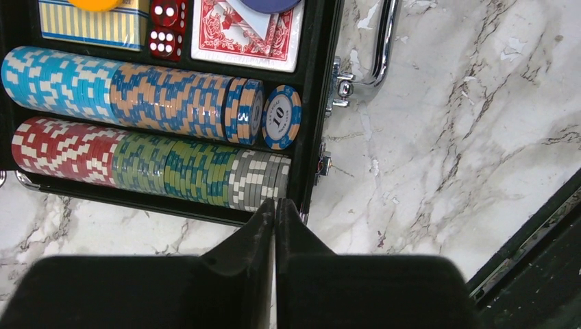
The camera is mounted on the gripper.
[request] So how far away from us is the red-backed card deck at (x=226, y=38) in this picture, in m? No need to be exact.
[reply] 0.18
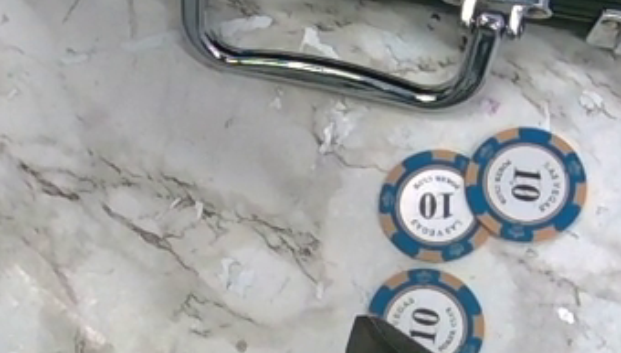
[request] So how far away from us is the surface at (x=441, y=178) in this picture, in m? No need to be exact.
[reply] 0.29
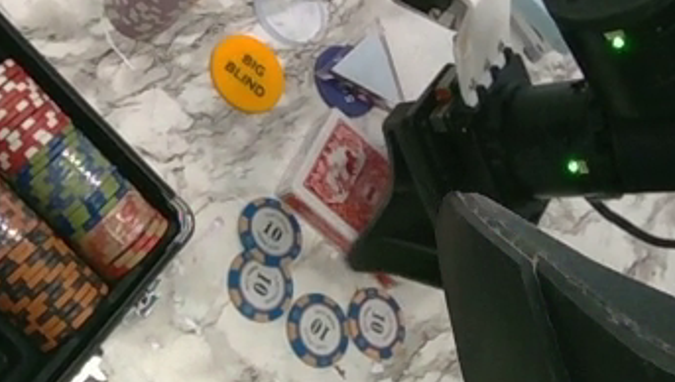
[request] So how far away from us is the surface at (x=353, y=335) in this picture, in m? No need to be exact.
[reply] 0.49
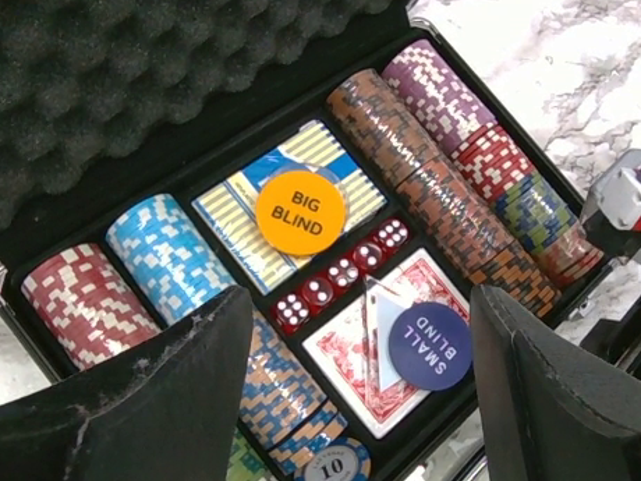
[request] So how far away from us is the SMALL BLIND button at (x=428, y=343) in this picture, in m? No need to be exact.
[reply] 0.32
